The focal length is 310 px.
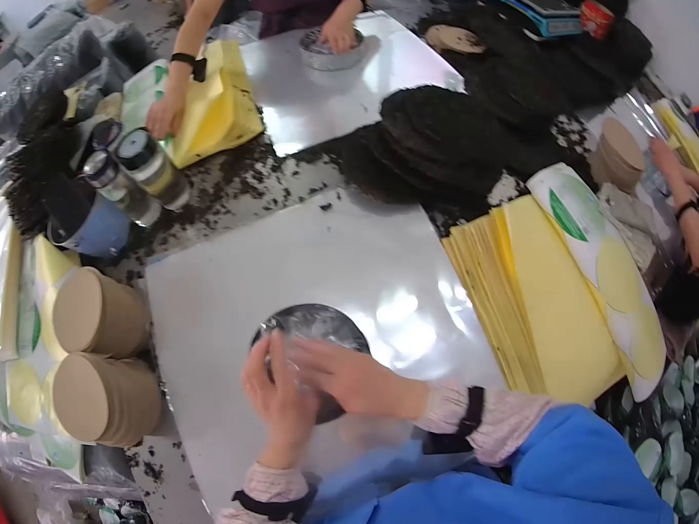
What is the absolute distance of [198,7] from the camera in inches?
20.98

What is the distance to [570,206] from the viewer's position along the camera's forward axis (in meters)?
0.478

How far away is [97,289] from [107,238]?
0.177 meters

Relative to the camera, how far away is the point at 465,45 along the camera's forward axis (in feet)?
2.275

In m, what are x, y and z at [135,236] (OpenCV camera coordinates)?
(-0.446, -0.048, 0.544)

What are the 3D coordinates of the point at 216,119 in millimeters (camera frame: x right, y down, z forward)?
(-274, -298, 564)

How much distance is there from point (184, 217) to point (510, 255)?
1.949ft

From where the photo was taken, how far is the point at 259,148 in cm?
61.0

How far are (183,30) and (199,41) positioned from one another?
5.8cm

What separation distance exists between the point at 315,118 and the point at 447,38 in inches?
25.11

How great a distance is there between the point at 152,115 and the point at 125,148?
23.1 cm

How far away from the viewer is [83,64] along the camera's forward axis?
69.3 centimetres

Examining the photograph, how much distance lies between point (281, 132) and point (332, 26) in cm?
62.2

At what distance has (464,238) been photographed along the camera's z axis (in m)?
0.480

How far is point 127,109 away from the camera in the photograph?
0.627 m

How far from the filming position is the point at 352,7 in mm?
662

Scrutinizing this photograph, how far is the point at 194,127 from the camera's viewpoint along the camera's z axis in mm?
574

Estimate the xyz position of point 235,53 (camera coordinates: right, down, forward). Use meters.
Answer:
(-0.319, -0.608, 0.720)
